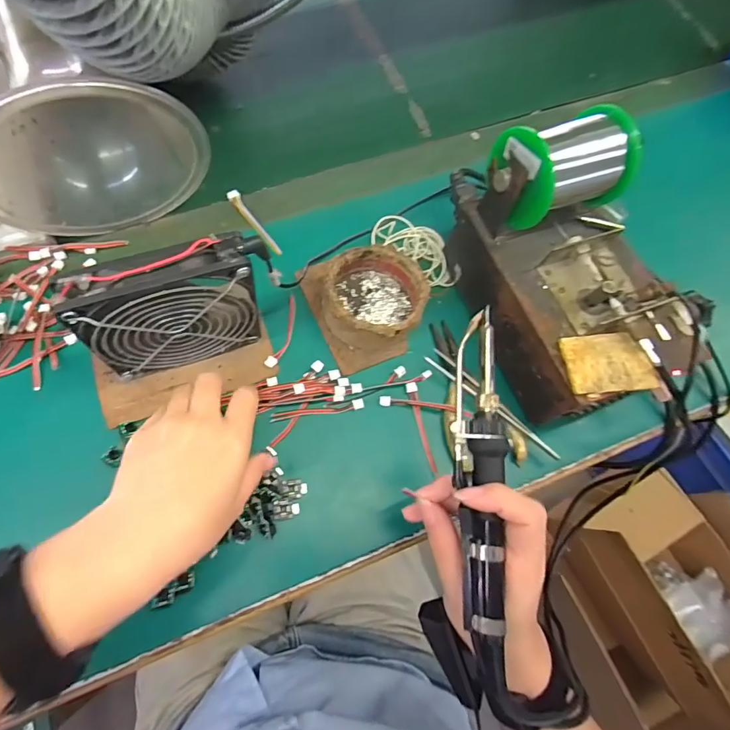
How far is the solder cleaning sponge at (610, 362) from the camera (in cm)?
30.8
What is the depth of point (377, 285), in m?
0.359
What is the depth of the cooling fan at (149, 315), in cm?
32.0
